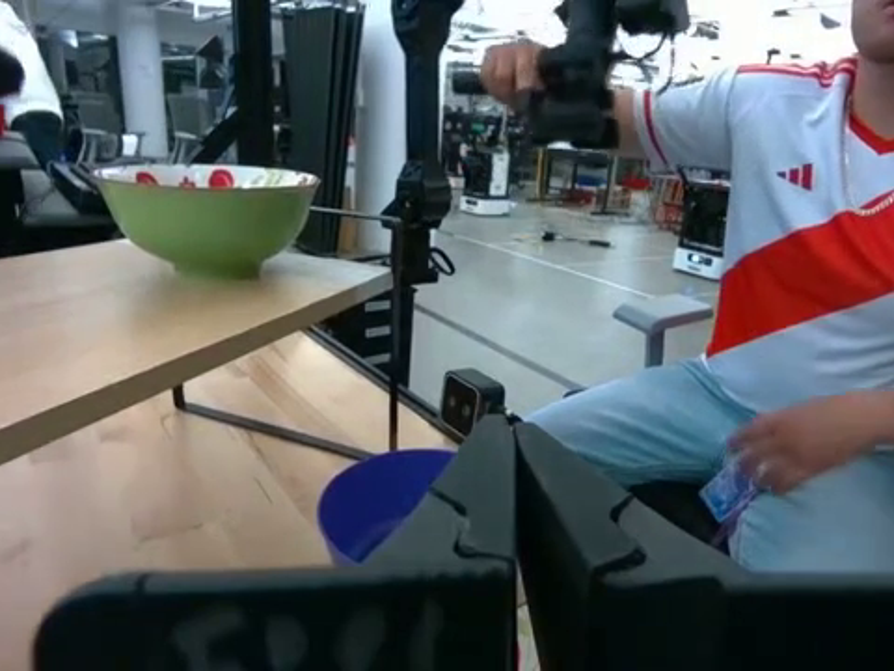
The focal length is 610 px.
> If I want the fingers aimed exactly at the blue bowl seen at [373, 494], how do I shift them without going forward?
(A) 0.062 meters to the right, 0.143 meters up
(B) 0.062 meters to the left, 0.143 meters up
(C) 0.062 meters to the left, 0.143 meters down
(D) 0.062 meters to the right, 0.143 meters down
(C) 0.062 meters to the left, 0.143 meters down
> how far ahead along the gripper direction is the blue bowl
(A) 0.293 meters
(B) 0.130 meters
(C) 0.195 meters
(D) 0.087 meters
(C) 0.195 meters
